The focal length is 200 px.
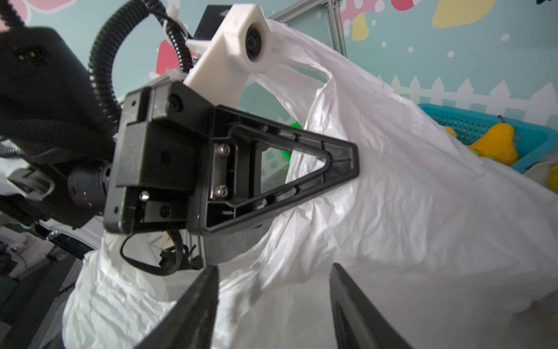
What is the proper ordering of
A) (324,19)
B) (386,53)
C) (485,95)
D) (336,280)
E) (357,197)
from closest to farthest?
(336,280) → (357,197) → (485,95) → (386,53) → (324,19)

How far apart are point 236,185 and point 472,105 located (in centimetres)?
61.8

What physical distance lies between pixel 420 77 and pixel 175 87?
25.74 inches

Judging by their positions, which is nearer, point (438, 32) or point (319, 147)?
point (319, 147)

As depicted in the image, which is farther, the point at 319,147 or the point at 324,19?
the point at 324,19

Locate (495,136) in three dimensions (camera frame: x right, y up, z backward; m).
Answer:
(0.418, 0.054, -0.367)

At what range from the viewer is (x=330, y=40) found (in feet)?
2.29

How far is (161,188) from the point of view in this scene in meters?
0.09

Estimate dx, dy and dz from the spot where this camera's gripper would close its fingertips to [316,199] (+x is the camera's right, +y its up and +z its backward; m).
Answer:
(0.026, 0.033, -0.022)

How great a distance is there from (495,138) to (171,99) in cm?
54.0

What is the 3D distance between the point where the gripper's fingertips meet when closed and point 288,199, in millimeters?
36

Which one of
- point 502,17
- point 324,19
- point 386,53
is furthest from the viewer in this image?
point 324,19

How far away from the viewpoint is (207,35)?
131 millimetres

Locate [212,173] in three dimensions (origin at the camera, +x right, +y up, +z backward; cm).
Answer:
(-3.3, -0.3, -10.6)

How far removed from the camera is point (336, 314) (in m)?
0.09

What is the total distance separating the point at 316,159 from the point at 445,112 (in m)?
0.55

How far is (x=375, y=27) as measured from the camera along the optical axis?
1.868ft

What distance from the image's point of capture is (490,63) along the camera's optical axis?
398 millimetres

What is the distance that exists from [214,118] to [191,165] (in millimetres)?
28

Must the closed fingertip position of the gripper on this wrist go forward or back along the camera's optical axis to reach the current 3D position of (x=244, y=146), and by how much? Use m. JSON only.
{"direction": "forward", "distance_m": 0.024}

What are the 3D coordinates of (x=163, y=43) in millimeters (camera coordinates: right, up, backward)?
(-301, 313, -528)

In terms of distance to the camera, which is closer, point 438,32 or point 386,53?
point 438,32

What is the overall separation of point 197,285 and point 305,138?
80mm

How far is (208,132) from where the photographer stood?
0.11 m

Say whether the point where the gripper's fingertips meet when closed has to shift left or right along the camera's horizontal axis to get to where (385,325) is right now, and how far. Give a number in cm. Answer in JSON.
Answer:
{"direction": "right", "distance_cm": 3.5}

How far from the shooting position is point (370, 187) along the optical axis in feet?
0.36

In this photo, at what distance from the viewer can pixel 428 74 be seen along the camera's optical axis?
0.51 meters
